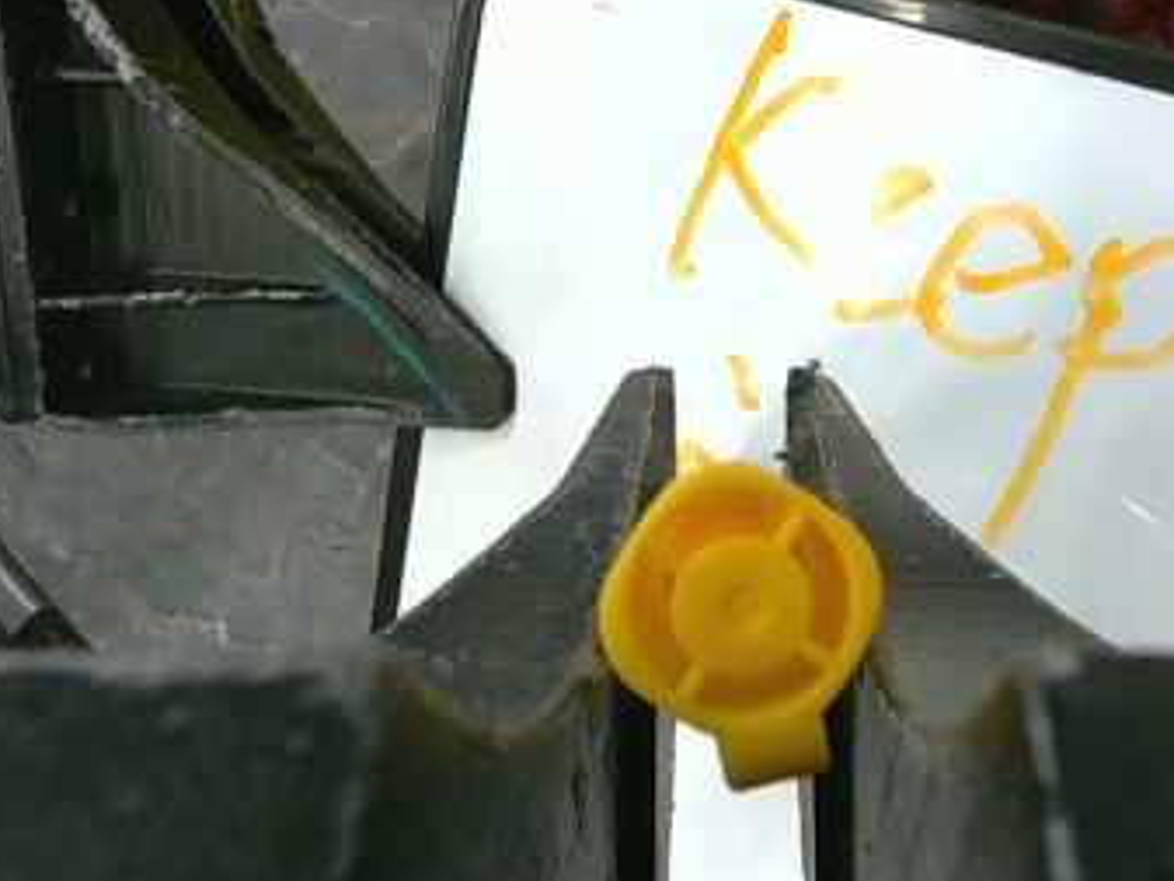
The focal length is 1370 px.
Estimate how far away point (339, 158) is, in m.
0.252
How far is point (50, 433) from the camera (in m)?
0.404
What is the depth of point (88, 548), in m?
0.381
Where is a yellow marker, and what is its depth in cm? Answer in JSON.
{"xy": [740, 607], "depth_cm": 7.9}
